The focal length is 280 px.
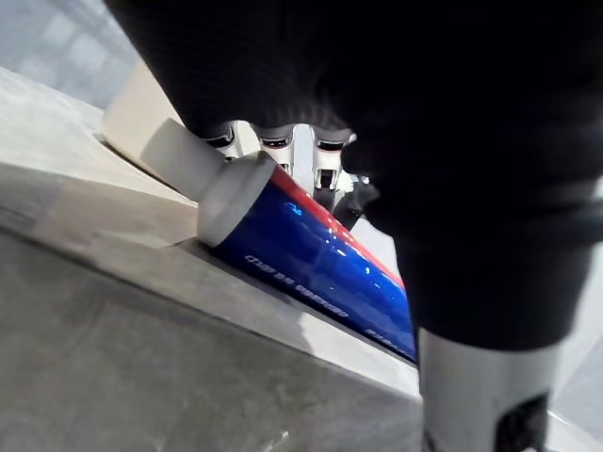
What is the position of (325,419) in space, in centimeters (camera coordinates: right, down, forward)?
(0.4, 4.7, 7.2)

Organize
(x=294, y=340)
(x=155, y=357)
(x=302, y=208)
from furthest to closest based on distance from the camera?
(x=302, y=208), (x=294, y=340), (x=155, y=357)

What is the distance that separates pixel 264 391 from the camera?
64 mm

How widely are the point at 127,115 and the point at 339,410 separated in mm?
155

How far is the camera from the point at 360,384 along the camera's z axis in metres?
0.078

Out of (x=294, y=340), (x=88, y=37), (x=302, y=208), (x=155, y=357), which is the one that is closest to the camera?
(x=155, y=357)

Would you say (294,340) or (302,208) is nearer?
(294,340)

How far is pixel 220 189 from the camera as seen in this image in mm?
94

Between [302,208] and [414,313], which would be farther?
[302,208]

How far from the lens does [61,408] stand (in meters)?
0.045

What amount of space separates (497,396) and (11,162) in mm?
118

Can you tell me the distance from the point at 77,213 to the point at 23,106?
0.344 feet

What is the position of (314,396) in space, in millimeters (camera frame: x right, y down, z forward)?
(1, 40, 71)

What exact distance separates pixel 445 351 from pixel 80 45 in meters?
0.526

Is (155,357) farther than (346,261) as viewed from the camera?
No

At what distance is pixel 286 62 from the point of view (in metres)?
0.060

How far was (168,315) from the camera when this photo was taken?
5.2 cm

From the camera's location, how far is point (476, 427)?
0.060 m

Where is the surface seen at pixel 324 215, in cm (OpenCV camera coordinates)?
(0.6, -0.8, 11.1)

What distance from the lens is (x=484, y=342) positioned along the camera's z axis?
0.178 feet

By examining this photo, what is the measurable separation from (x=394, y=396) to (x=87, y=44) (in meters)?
0.522

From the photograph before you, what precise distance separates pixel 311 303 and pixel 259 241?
0.112ft

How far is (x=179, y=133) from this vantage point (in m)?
0.094
